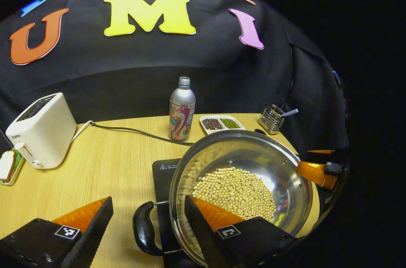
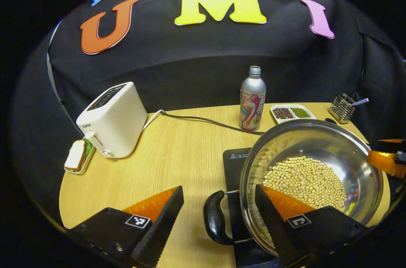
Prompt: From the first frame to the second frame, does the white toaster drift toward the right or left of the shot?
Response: right

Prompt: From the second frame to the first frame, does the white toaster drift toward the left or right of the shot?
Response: left

